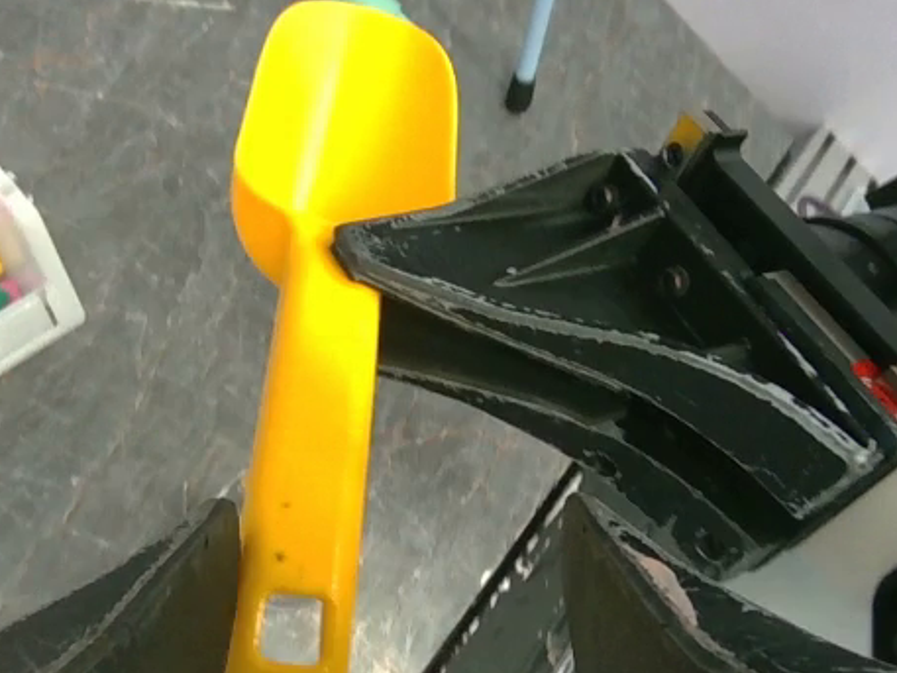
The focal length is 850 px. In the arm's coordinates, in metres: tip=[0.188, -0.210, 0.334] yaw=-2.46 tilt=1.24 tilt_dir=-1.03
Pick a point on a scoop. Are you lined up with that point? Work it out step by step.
Scoop: pixel (344, 154)
Where the gripper would land if it went straight down: (377, 517)
Error right in the image ≈ 0.002 m
Error up in the image ≈ 0.101 m
Image right, in the arm's axes = (cos(yaw), sin(yaw)) = (cos(-2.46), sin(-2.46)) = (-0.777, -0.630)
Image up, in the arm's axes = (-sin(yaw), cos(yaw)) = (0.630, -0.777)
Move = error right × image right + error up × image up = 0.002 × (-0.777, -0.630) + 0.101 × (0.630, -0.777) = (0.062, -0.080) m
Target = tip + move = (0.188, -0.210) + (0.062, -0.080) = (0.250, -0.290) m
Distance to move = √(0.062² + (-0.080)²) = 0.101 m
Lined up (within 0.02 m)? 0.101 ≥ 0.02, so no
